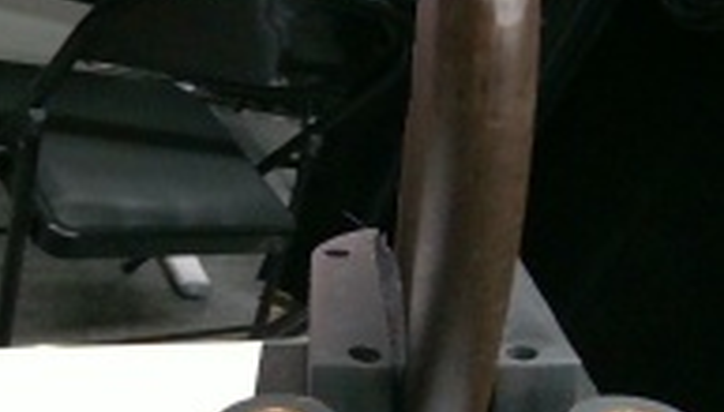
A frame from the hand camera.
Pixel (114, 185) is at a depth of 103 cm.
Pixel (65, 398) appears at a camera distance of 43 cm.
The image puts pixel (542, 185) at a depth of 147 cm.
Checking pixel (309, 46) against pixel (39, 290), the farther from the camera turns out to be pixel (39, 290).
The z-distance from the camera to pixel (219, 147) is 125 cm.
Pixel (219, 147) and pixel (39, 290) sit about 49 cm from each other.
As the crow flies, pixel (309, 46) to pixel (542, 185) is 58 cm.
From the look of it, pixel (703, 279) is 123 cm from the camera.
